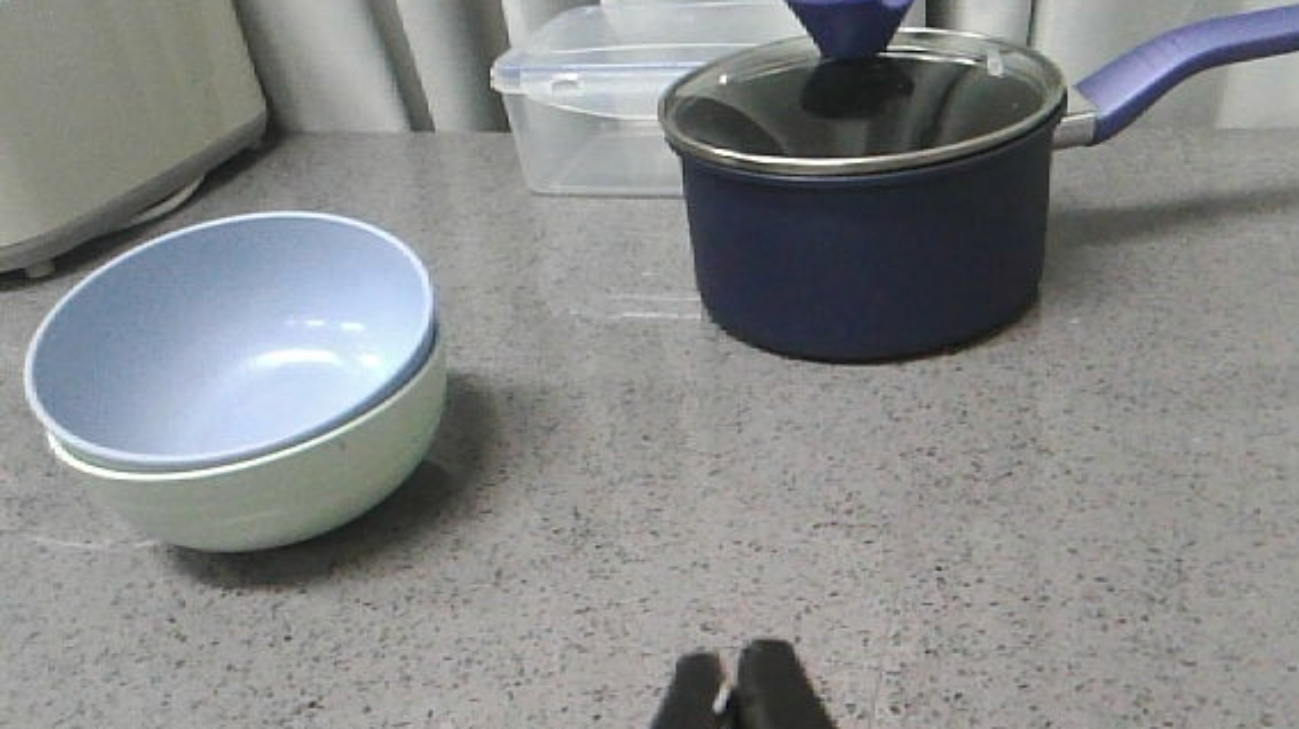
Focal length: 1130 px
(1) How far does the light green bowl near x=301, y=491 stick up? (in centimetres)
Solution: 5.3 centimeters
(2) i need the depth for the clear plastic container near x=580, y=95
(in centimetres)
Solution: 60.5 centimeters
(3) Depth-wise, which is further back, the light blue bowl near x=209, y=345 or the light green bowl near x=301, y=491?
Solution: the light blue bowl
